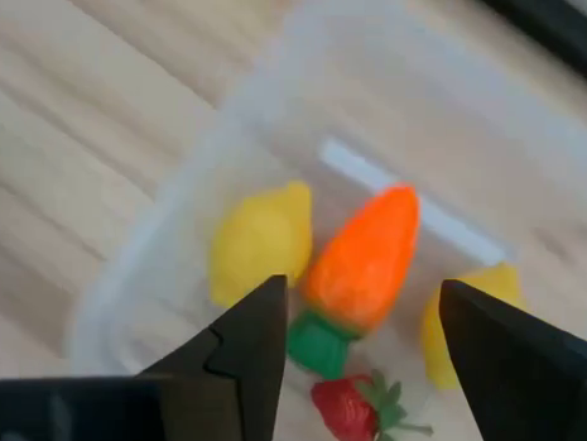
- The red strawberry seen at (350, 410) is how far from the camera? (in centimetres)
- approx. 17.9cm
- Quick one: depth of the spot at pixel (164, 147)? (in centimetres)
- approx. 21.1cm
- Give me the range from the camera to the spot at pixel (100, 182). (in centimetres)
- approx. 20.9cm
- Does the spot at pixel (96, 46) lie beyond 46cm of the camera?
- no
